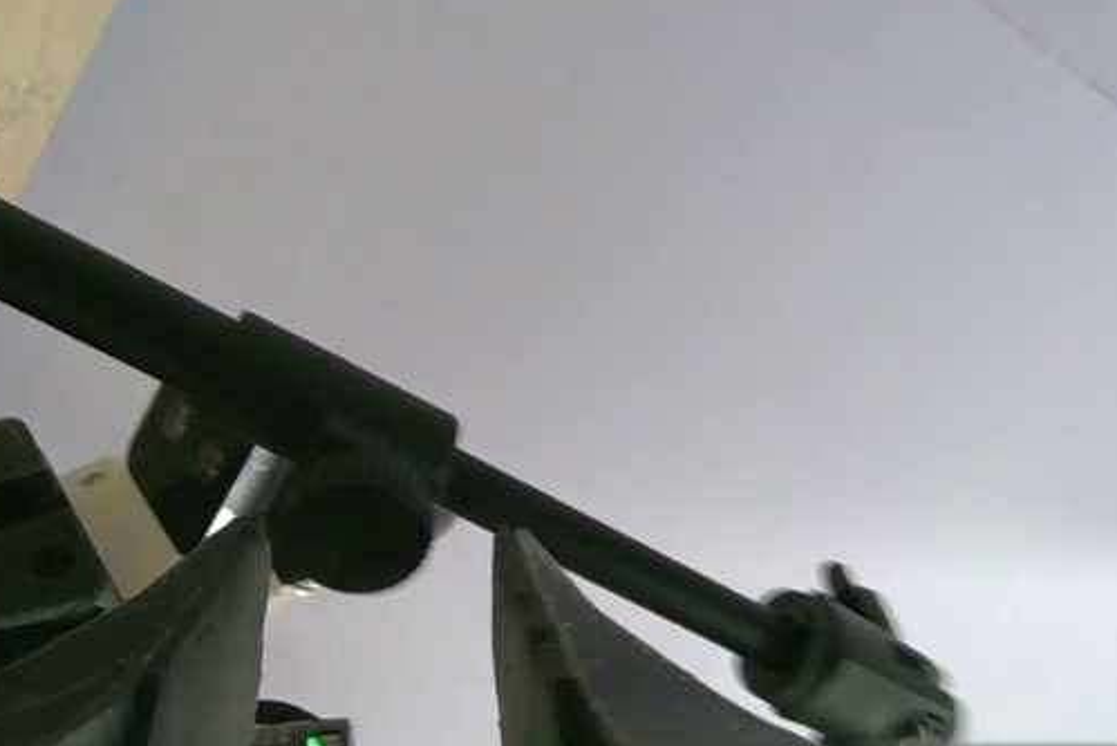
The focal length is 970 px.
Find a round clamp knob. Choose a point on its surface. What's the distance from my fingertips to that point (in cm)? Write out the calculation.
Where the fingertips would meet: pixel (379, 538), depth ≈ 14.8 cm
Round clamp knob: pixel (357, 518), depth ≈ 13.7 cm
Ahead = object depth - fingertip depth = 13.7 - 14.8 = -1.1 cm
Right of the fingertips ≈ -0.3 cm
Down from the fingertips ≈ -0.5 cm
Straight-line distance = √(ahead² + right² + down²) = √((-1.1)² + (-0.3)² + (-0.5)²) = 1.2 cm
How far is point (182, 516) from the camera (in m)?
0.224
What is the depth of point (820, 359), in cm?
61.3
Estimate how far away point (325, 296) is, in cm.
56.0
